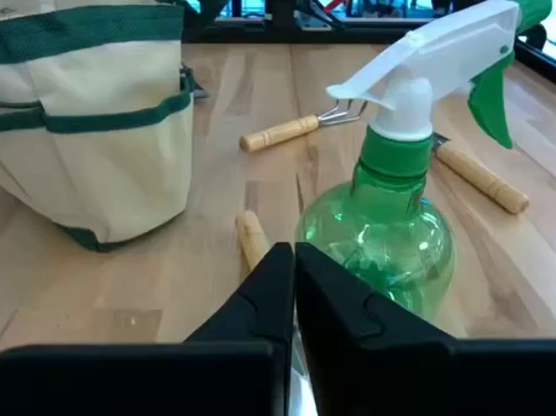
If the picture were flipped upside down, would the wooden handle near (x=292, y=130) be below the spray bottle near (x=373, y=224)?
yes
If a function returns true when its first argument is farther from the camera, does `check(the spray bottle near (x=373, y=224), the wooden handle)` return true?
no
